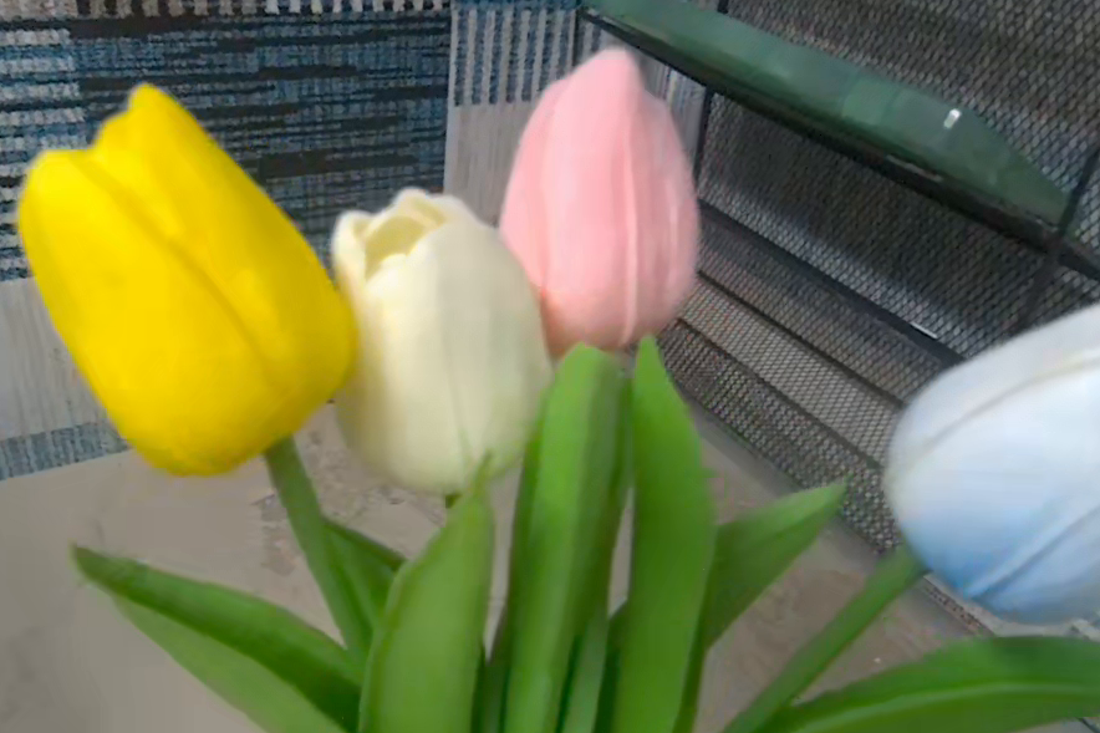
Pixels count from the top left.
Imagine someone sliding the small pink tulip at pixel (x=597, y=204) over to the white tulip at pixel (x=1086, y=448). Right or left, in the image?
right
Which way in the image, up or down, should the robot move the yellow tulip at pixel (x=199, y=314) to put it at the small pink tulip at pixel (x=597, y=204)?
up
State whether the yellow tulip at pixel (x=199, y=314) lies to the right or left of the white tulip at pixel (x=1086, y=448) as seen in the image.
left
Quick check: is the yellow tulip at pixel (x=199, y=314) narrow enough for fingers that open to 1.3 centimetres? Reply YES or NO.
NO
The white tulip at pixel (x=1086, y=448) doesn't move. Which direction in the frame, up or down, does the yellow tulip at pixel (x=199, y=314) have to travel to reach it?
down
